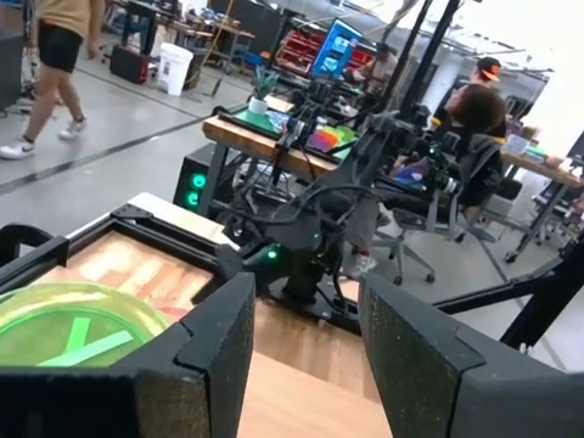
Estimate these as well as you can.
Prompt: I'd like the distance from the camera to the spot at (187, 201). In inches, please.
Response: 85.4 inches

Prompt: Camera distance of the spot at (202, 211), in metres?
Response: 1.959 metres

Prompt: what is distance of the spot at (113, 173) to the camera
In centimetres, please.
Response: 272.6 centimetres

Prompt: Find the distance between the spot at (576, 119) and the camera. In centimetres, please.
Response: 419.6 centimetres

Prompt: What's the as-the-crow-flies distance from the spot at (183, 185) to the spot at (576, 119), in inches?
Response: 165.0 inches

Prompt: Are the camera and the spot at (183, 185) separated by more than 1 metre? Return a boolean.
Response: True

